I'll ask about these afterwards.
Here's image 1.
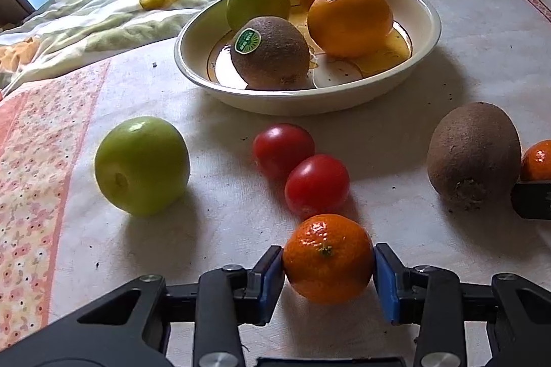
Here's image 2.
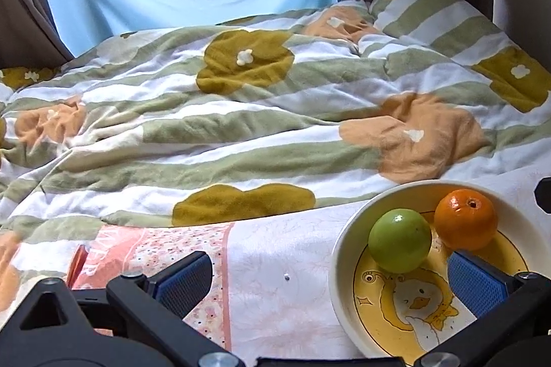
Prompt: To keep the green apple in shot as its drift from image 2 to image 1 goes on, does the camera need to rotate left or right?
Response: left

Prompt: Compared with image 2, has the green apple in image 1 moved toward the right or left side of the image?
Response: left

